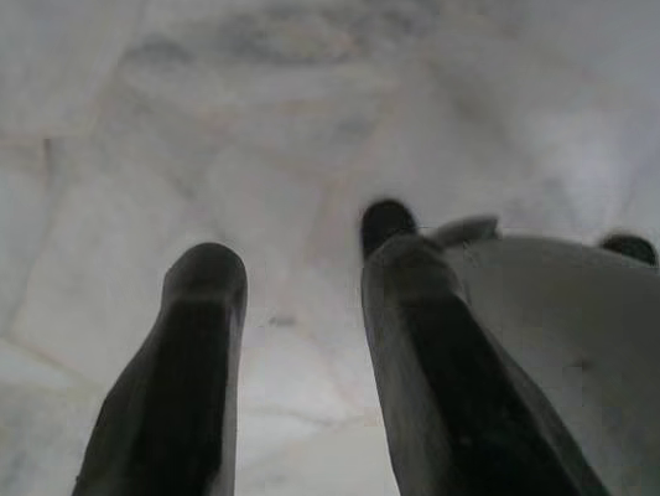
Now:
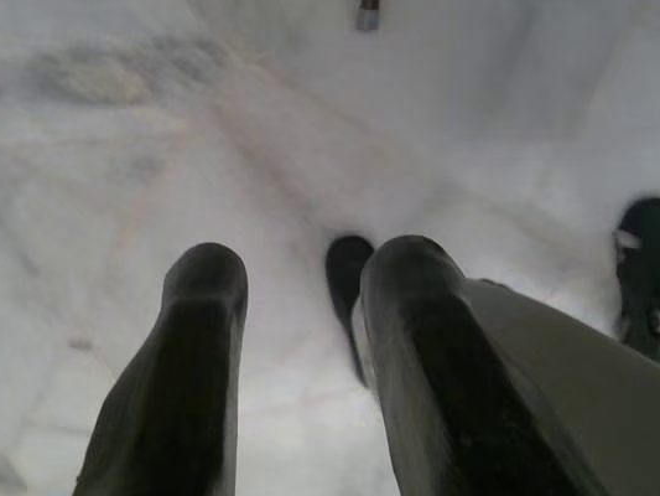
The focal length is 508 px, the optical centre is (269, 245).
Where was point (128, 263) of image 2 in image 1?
[334, 232]
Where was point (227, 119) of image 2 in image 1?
[441, 73]
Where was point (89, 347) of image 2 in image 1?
[292, 323]
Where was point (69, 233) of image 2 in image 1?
[269, 203]
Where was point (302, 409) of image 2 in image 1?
hidden
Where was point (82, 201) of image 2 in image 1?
[283, 168]
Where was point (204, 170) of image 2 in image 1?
[418, 129]
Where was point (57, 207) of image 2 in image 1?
[255, 176]
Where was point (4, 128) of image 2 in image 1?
[195, 94]
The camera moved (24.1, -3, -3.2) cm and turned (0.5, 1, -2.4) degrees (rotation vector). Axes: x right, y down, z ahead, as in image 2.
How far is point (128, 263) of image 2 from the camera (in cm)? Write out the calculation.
Match in image 1: (334, 232)
Lens distortion: small
With the camera's turn undone = (334, 232) rotated by (-0.5, -1, 2.4) degrees = (325, 239)
Shift in x = 325 − 128 = 197 px
Pixels from centre = 325 − 269 = 56 px
Depth = (focal length × move right − pixels from centre × move ahead) ÷ shift = (508 × 24.1 − 56 × (-3.2)) ÷ 197 = (12242.8 − (-179.2)) ÷ 197 = 12422 ÷ 197 = 63.1 cm
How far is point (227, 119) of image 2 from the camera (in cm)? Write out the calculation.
Match in image 1: (441, 73)
Lens distortion: small
With the camera's turn undone = (441, 73) rotated by (-0.5, -1, 2.4) degrees = (438, 86)
Shift in x = 438 − 227 = 211 px
Pixels from centre = 438 − 269 = 169 px
Depth = (focal length × move right − pixels from centre × move ahead) ÷ shift = (508 × 24.1 − 169 × (-3.2)) ÷ 211 = (12242.8 − (-540.8)) ÷ 211 = 12783.6 ÷ 211 = 60.6 cm
